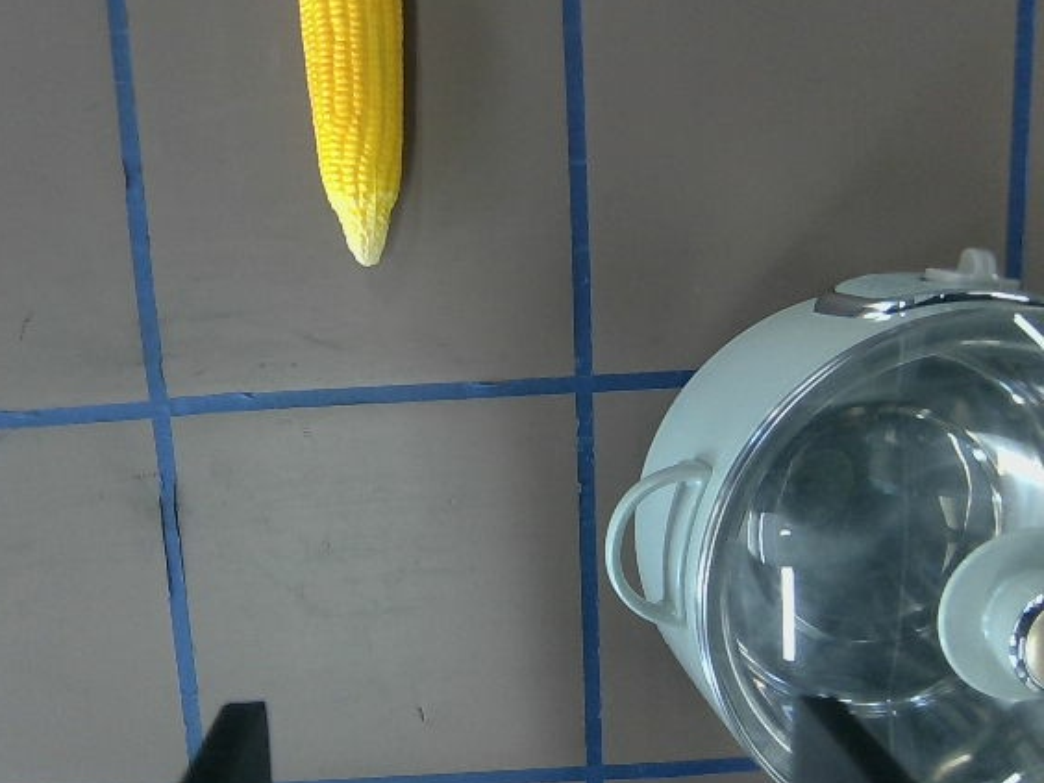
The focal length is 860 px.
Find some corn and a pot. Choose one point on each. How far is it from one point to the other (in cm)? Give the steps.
Corn: pixel (354, 91), depth ≈ 41.8 cm
Pot: pixel (728, 408), depth ≈ 38.4 cm
Offset across the image ≈ 23.1 cm
Depth offset = 41.8 - 38.4 = 3.4 cm
Total distance = sqrt(offset across the image^2 + depth offset^2) = sqrt(23.1^2 + 3.4^2) = 23.3 cm
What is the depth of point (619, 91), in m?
0.458
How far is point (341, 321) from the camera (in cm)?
47.6
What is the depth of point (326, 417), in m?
0.484
